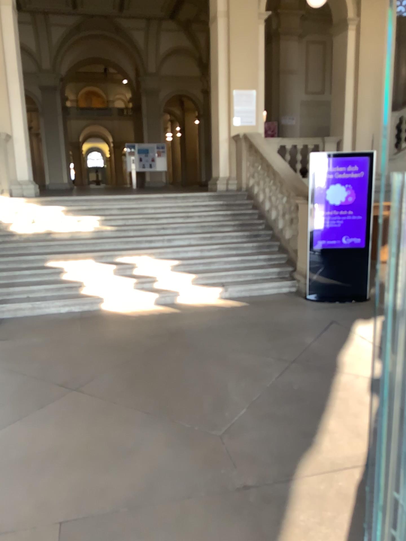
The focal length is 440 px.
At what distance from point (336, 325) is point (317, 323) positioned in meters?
0.19

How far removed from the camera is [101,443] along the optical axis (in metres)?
2.62

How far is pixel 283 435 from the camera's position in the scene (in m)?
2.66

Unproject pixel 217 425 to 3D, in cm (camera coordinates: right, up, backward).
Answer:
(10, -101, -278)

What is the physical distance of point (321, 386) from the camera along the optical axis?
10.7 feet

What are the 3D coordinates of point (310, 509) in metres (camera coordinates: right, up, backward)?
(0.51, -1.14, -2.06)

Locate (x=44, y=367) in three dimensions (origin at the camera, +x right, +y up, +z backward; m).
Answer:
(-1.32, -0.86, -3.70)

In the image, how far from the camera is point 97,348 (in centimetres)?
409

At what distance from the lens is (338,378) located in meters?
3.39

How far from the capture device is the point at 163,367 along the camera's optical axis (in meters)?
3.65

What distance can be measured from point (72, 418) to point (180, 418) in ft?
2.32

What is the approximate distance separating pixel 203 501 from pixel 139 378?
144cm

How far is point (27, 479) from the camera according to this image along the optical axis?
90.8 inches

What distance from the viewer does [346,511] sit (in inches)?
80.8

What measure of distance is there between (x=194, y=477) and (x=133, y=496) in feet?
1.07

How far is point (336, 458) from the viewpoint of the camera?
2.44 metres
